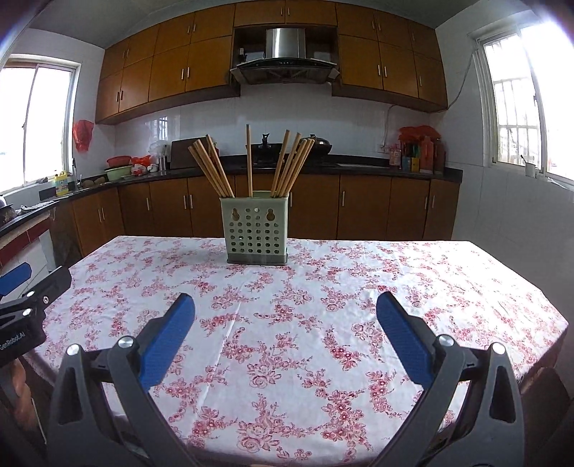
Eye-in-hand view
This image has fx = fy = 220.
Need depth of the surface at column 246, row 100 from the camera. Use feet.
6.0ft
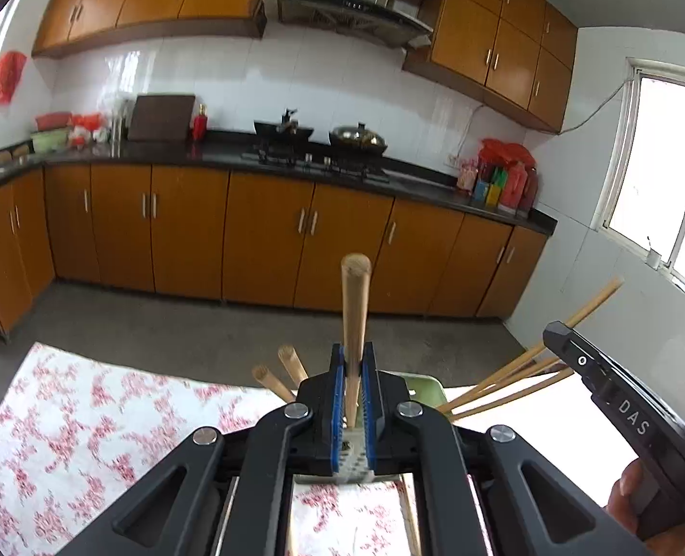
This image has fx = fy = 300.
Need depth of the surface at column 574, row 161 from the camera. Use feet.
4.6ft
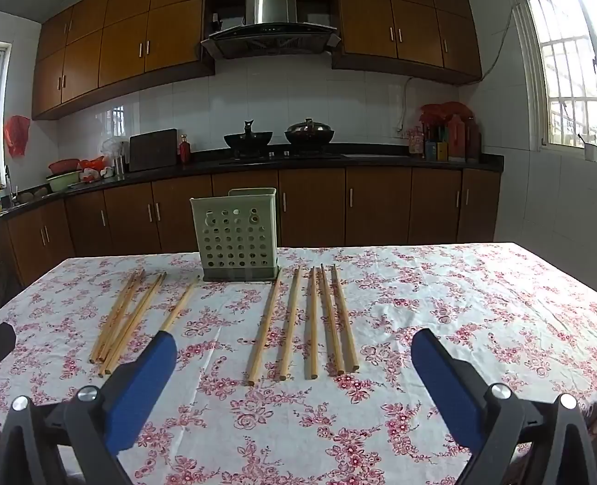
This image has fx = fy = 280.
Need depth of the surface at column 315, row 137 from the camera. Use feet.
5.5ft
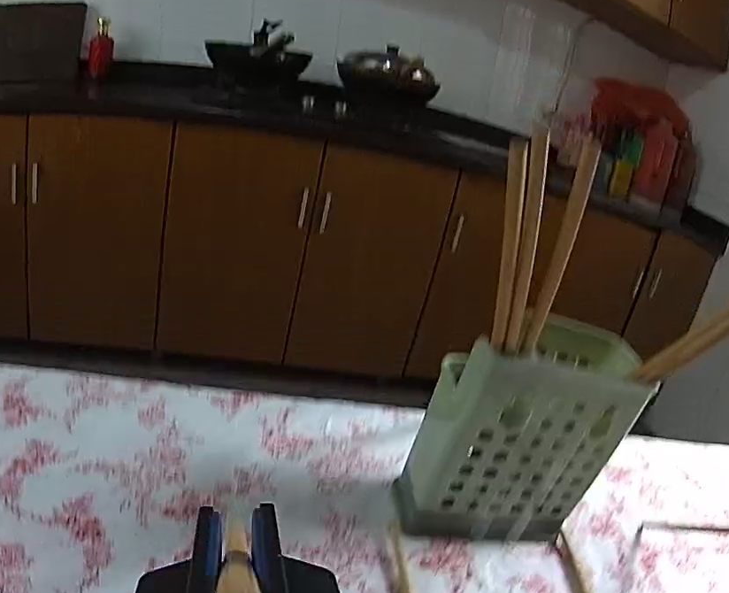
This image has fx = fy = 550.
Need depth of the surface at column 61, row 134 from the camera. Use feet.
3.8ft
